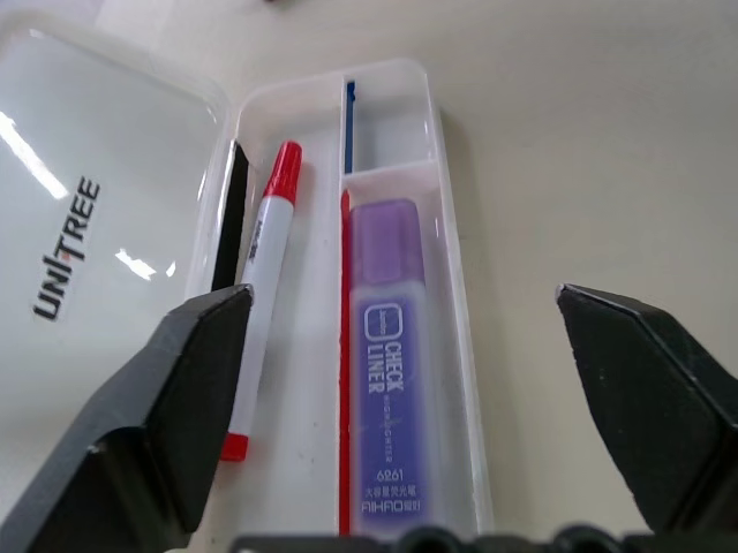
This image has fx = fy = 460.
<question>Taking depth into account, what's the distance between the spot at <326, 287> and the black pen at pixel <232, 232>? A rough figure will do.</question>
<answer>5 centimeters</answer>
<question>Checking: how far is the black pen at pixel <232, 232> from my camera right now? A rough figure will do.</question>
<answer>18 centimeters</answer>
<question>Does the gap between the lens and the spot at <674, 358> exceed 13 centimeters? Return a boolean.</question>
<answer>False</answer>
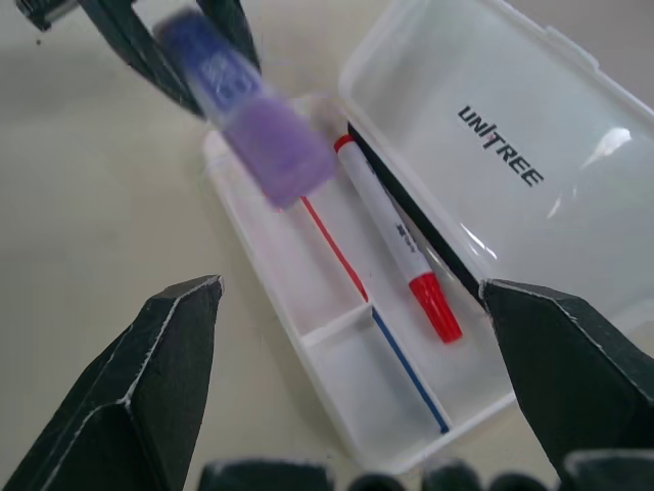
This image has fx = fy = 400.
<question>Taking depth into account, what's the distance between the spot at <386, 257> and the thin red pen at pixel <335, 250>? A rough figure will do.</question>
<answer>3 centimeters</answer>
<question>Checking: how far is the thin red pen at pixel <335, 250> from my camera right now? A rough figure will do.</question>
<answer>21 centimeters</answer>
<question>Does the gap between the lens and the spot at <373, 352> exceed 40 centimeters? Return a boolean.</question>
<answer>False</answer>
